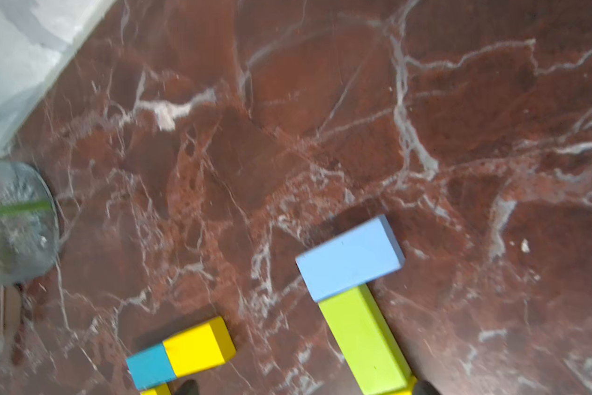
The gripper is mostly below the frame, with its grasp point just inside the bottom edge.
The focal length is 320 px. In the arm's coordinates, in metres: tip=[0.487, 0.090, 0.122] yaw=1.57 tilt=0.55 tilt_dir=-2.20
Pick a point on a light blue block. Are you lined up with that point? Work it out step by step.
Light blue block: pixel (362, 254)
Spot straight below the gripper: (387, 276)
Error right in the picture ≈ -0.012 m
Error up in the picture ≈ 0.015 m
Picture right, in the arm's axes = (cos(yaw), sin(yaw)) = (cos(1.57), sin(1.57)) = (0.001, 1.000)
Picture up, in the arm's axes = (-sin(yaw), cos(yaw)) = (-1.000, 0.001)
Move = error right × picture right + error up × picture up = -0.012 × (0.001, 1.000) + 0.015 × (-1.000, 0.001) = (-0.015, -0.012) m
Target = tip + move = (0.487, 0.090) + (-0.015, -0.012) = (0.472, 0.078) m
Distance to move = √((-0.015)² + (-0.012)²) = 0.019 m
Lined up (within 0.02 m)? 0.019 < 0.02, so yes
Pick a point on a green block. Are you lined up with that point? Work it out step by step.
Green block: pixel (355, 321)
Spot straight below the gripper: (387, 276)
Error right in the picture ≈ -0.014 m
Error up in the picture ≈ -0.024 m
Picture right, in the arm's axes = (cos(yaw), sin(yaw)) = (cos(1.57), sin(1.57)) = (0.001, 1.000)
Picture up, in the arm's axes = (-sin(yaw), cos(yaw)) = (-1.000, 0.001)
Move = error right × picture right + error up × picture up = -0.014 × (0.001, 1.000) + (-0.024) × (-1.000, 0.001) = (0.024, -0.014) m
Target = tip + move = (0.487, 0.090) + (0.024, -0.014) = (0.511, 0.076) m
Distance to move = √(0.024² + (-0.014)²) = 0.028 m
Lined up (within 0.02 m)? 0.028 ≥ 0.02, so no
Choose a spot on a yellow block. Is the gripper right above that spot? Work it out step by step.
Yellow block: pixel (199, 348)
Spot straight below the gripper: (387, 276)
Error right in the picture ≈ -0.141 m
Error up in the picture ≈ -0.074 m
Picture right, in the arm's axes = (cos(yaw), sin(yaw)) = (cos(1.57), sin(1.57)) = (0.001, 1.000)
Picture up, in the arm's axes = (-sin(yaw), cos(yaw)) = (-1.000, 0.001)
Move = error right × picture right + error up × picture up = -0.141 × (0.001, 1.000) + (-0.074) × (-1.000, 0.001) = (0.074, -0.141) m
Target = tip + move = (0.487, 0.090) + (0.074, -0.141) = (0.561, -0.051) m
Distance to move = √(0.074² + (-0.141)²) = 0.159 m
Lined up (within 0.02 m)? 0.159 ≥ 0.02, so no
